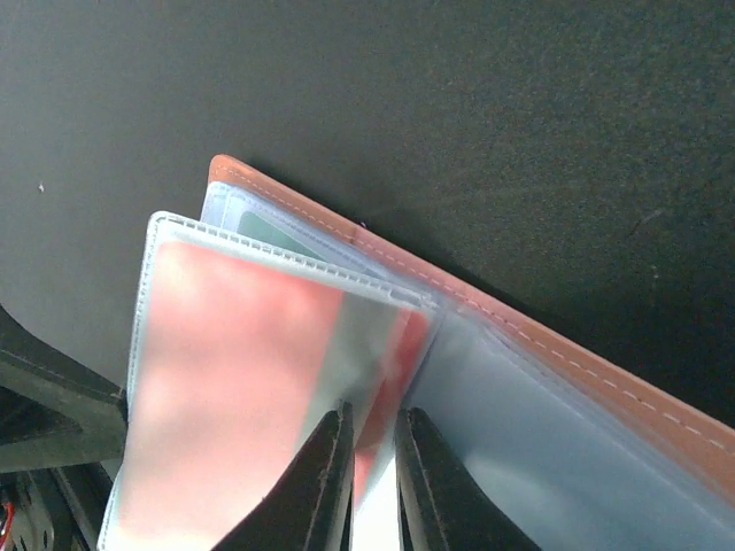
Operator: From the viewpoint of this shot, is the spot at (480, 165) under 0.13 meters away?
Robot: yes
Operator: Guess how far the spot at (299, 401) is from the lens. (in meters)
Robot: 0.093 meters
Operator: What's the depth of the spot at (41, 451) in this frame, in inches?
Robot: 4.6 inches
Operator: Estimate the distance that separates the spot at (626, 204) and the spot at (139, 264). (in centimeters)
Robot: 17.3 centimeters
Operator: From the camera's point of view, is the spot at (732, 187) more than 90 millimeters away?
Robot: no
